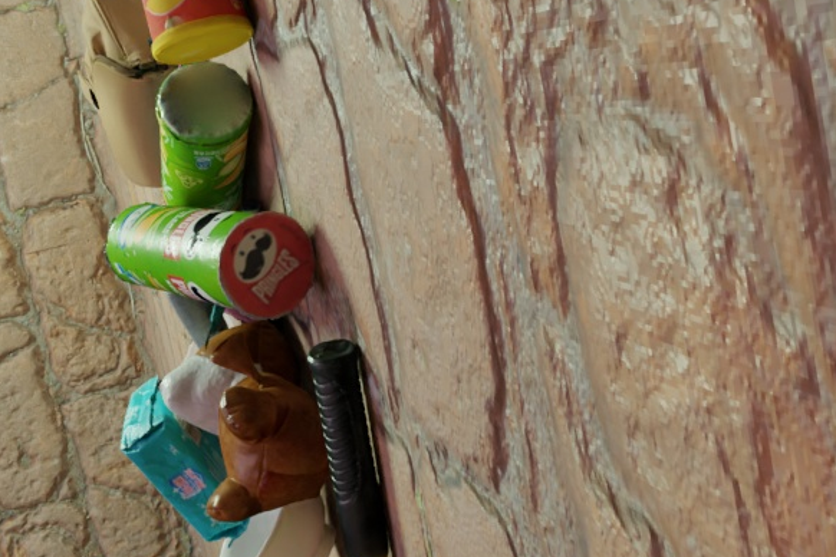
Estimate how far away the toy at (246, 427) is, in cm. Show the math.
Edges: (214, 335), (280, 508)
Real size parallel to the image plane ≈ 14.5 cm
Size in the image = √((280 − 214)² + (508 − 335)²) = 185 px
Focal length ≈ 1320 px
Depth = focal length × real size / size in the image = 1320 × 14.5 / 185 = 103.5 cm
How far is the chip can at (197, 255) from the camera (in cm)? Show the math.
Edges: (105, 255), (315, 270)
Real size parallel to the image plane ≈ 15.4 cm
Size in the image = √((315 − 105)² + (270 − 255)²) = 211 px
Depth = focal length × real size / size in the image = 1320 × 15.4 / 211 = 96.3 cm
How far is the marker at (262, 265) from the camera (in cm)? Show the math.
Edges: (268, 211), (260, 319)
Real size parallel to the image plane ≈ 8.9 cm
Size in the image = √((268 − 260)² + (319 − 211)²) = 108 px
Depth = focal length × real size / size in the image = 1320 × 8.9 / 108 = 108.8 cm
